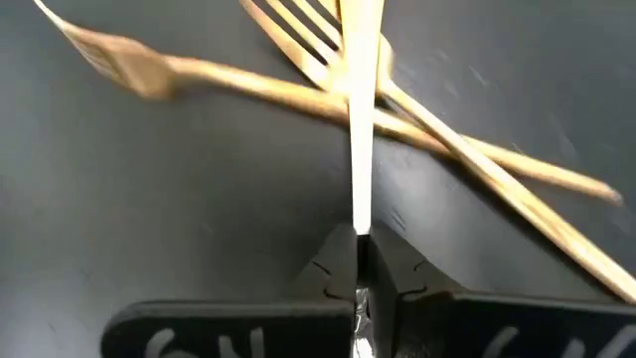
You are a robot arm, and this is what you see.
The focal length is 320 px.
Input: Let me know whether the spoon located at 360,119 is farther from the camera than 7 cm.
Output: Yes
Input: Let me know whether the spot at pixel 8,307 is farther from the camera than 20 cm.
Output: No
Input: Let me know whether the spot at pixel 276,116 is farther from the camera than 7 cm.
Output: Yes
Input: Let me know whether the spot at pixel 79,16 is farther from the camera than 20 cm.
Output: No
Input: Let me know whether the spot at pixel 357,63 is farther from the camera than 5 cm.
Output: Yes
Input: Let me know whether the spot at pixel 429,59 is farther from the camera than 5 cm.
Output: Yes
Input: Compute the depth of the spot at pixel 231,26 in camera coordinates. No need to be exact. Use a full sentence.
Output: The camera is separated from the spot at pixel 231,26 by 12 cm.
Input: How much distance separates the camera from the spot at pixel 584,125? No need to be exact. Use a full sentence.
Output: The estimated depth of the spot at pixel 584,125 from the camera is 11 cm.
